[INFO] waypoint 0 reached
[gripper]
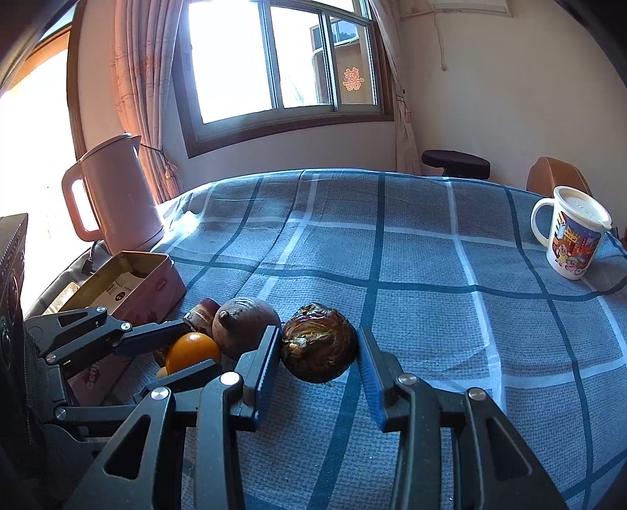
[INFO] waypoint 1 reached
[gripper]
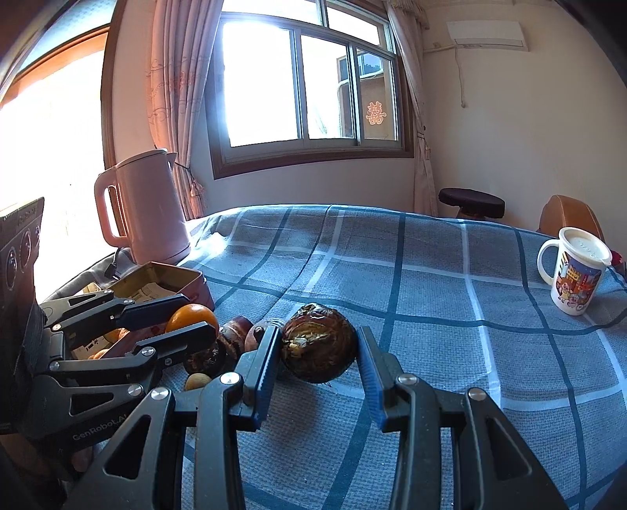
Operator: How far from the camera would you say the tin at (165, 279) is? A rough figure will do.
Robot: The depth is 12 inches.
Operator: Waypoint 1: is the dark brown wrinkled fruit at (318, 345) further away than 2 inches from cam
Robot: Yes.
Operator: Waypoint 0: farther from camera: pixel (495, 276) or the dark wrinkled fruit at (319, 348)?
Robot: Pixel (495, 276) is farther.
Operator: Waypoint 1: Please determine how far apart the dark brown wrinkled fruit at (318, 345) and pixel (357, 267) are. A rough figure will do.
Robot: Close to 10 inches.
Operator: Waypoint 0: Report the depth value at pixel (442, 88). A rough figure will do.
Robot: Somewhere near 60 inches.
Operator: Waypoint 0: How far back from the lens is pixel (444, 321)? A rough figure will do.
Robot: Close to 7 inches.
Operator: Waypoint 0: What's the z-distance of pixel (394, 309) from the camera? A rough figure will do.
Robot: Somewhere near 8 inches.
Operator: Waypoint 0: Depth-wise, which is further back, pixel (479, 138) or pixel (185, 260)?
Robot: Pixel (479, 138), I'd say.
